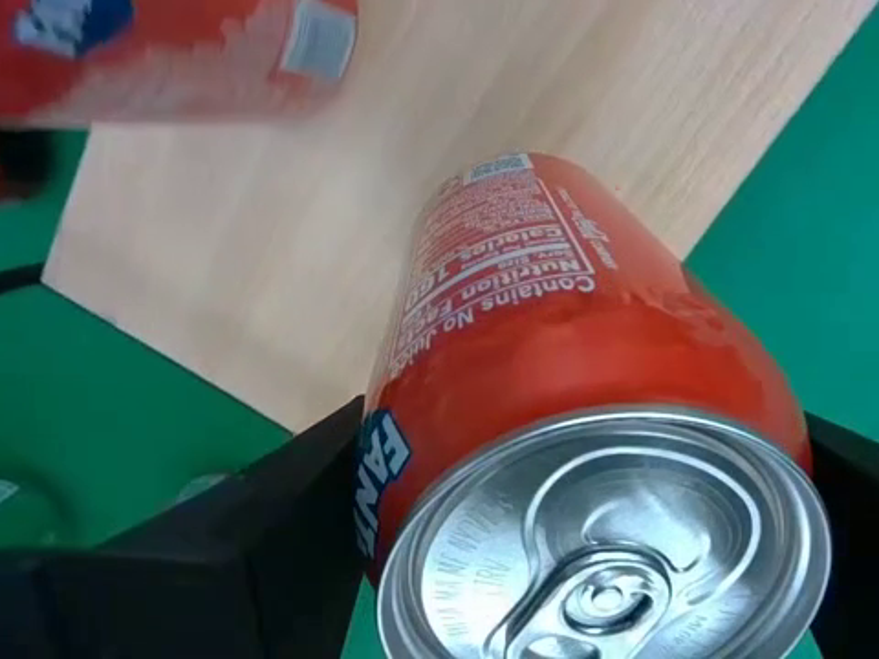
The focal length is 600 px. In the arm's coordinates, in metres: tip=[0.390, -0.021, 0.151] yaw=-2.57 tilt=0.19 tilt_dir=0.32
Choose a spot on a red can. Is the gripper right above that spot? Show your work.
Red can: pixel (572, 348)
Going straight down, the gripper lands at: (579, 427)
Error right in the image ≈ 0.002 m
Error up in the image ≈ 0.029 m
Image right, in the arm's axes = (cos(yaw), sin(yaw)) = (cos(-2.57), sin(-2.57)) = (-0.841, -0.541)
Image up, in the arm's axes = (-sin(yaw), cos(yaw)) = (0.541, -0.841)
Move = error right × image right + error up × image up = 0.002 × (-0.841, -0.541) + 0.029 × (0.541, -0.841) = (0.014, -0.025) m
New position = tip + move = (0.390, -0.021) + (0.014, -0.025) = (0.404, -0.046) m
Length of the move = √(0.014² + (-0.025)²) = 0.029 m
Lined up (within 0.02 m)? 0.029 ≥ 0.02, so no
